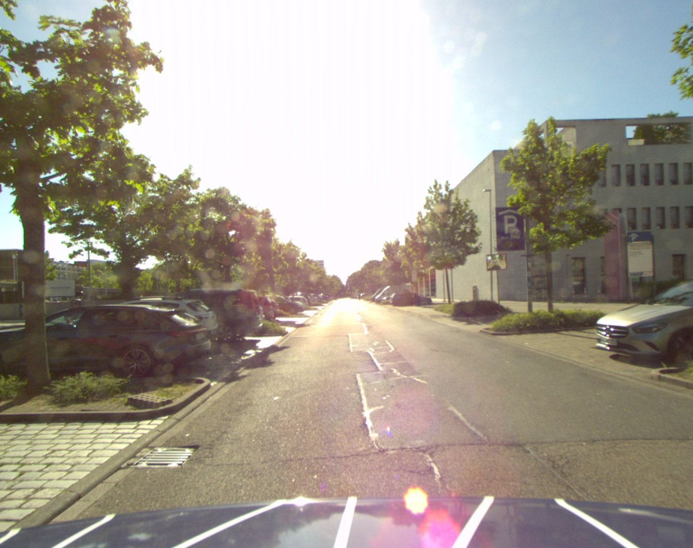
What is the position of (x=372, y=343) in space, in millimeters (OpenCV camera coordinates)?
(820, 2227, 12762)

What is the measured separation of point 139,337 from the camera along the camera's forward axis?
776cm

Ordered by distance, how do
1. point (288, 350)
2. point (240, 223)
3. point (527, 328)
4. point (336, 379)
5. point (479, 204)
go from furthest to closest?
point (479, 204) → point (240, 223) → point (527, 328) → point (288, 350) → point (336, 379)

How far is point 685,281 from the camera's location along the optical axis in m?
33.3

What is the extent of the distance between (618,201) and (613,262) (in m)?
13.0

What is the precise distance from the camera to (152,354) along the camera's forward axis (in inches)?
301

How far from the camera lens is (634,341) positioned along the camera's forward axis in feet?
24.6

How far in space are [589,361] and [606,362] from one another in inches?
12.1

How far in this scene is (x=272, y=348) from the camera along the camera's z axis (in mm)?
12561

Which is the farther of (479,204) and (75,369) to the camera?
(479,204)

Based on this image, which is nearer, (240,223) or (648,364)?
(648,364)

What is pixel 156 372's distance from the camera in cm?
770

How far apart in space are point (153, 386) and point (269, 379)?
2.12 m

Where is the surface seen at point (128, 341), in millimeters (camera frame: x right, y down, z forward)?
(-4150, 1294, 7676)

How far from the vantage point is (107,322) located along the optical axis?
8.92 m

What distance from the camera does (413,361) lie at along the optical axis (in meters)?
9.10

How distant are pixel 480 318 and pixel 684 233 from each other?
35149 millimetres

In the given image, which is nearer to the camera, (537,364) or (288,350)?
(537,364)

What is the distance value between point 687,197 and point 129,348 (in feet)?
172

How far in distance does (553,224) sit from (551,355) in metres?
6.23

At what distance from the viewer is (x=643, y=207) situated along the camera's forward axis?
41.5 m

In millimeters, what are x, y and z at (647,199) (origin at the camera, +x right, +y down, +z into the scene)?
(30907, -7541, 41485)

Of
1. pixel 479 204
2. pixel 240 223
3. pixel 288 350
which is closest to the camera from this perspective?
pixel 288 350
